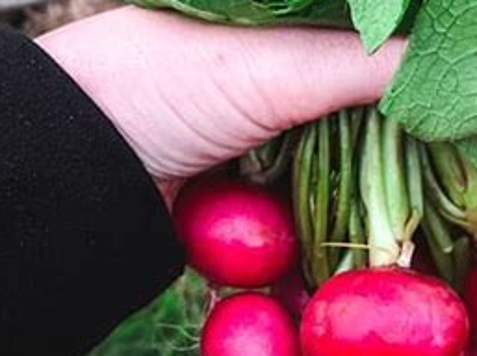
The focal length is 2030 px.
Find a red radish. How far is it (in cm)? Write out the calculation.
Location: (383, 332)
Endpoints: (303, 338), (466, 325)
Apparent size = sqrt((466 - 303)^2 + (338 - 325)^2) = 164 px
Real size: about 3.8 cm
Depth = focal length * real size / apparent size = 2030 * 3.8 / 164 = 47.0 cm
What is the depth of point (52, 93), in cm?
50.3
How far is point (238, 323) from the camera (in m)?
0.504
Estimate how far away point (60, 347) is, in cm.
51.3
